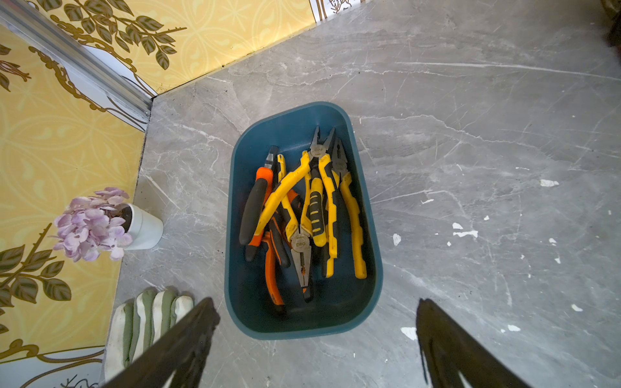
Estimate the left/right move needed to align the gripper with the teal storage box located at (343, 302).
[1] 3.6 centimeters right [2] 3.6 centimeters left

[1]

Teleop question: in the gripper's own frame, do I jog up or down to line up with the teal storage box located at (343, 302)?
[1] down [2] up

[1]

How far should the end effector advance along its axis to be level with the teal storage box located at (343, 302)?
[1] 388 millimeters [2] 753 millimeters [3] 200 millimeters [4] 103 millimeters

[4]

